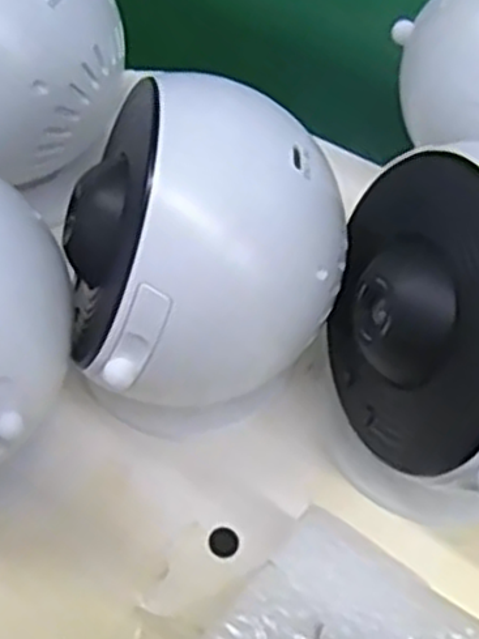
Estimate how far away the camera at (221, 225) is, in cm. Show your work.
Opposite edges: (203, 73), (203, 417)
True span ≈ 11.6 cm
Span in pixels = 417 - 73 = 344 px
Focal length ≈ 890 px
Depth = focal length · true span / span in pixels = 890 · 11.6 / 344 = 30.0 cm
